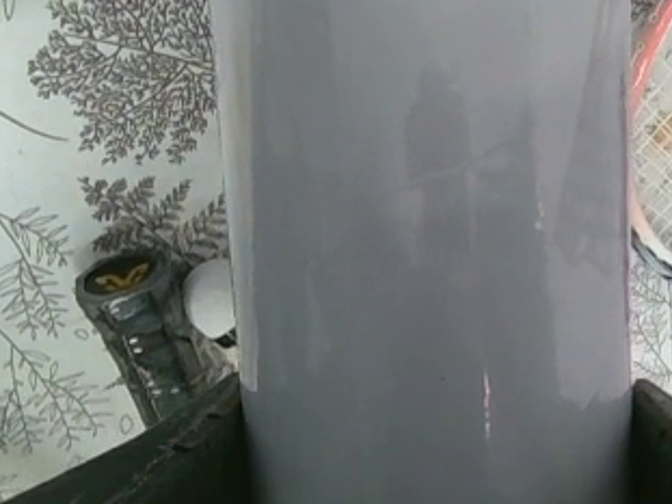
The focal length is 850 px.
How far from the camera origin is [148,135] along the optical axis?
269mm

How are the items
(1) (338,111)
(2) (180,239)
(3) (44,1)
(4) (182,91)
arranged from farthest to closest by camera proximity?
(2) (180,239) > (4) (182,91) > (3) (44,1) > (1) (338,111)

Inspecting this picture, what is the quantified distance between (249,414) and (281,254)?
0.090 feet

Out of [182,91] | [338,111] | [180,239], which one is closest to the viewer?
[338,111]

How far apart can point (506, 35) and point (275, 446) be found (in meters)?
0.064

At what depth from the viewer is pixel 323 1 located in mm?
107

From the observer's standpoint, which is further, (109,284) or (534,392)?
(109,284)

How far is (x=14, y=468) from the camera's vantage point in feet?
1.032

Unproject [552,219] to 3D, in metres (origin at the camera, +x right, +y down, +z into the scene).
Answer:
(0.028, -0.004, 0.107)

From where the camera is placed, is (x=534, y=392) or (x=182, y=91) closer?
(x=534, y=392)

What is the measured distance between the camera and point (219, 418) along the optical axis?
121 mm

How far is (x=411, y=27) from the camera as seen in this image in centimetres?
10.4

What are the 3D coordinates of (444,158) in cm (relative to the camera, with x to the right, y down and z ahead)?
(1.4, -1.1, 10.4)

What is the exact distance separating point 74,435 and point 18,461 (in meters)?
0.020

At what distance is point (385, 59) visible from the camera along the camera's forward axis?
0.343 ft

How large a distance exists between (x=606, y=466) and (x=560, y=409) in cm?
1.4

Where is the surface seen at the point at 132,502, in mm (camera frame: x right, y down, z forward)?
(-21, 26, 91)

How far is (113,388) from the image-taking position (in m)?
0.314

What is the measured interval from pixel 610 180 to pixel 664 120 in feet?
0.879

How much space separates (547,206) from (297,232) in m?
0.033

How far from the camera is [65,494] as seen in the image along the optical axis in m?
0.094

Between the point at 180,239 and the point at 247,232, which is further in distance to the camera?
the point at 180,239

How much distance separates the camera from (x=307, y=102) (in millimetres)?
109
